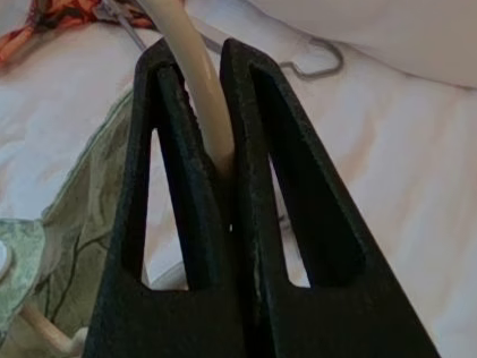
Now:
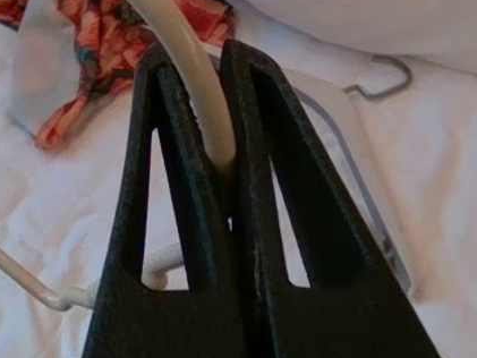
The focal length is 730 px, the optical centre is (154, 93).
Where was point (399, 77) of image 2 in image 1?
[331, 62]
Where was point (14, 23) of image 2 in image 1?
out of view
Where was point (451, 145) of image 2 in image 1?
[366, 132]
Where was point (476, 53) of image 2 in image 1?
[405, 52]
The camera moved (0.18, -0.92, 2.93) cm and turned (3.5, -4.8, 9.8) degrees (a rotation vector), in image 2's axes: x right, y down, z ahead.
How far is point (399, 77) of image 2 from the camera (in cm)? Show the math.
Same point in image 1: (331, 62)
Lens distortion: small
Corrected for the turn = (331, 62) rotated by (-3.5, 4.8, -9.8) degrees = (392, 71)
Parallax in x = 392 − 399 = -7 px, too small to triangulate
Depth by eye ≈ 82.7 cm
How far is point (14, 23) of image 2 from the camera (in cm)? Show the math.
Same point in image 1: out of view, so can't triangulate
Depth by eye ≈ 92.2 cm
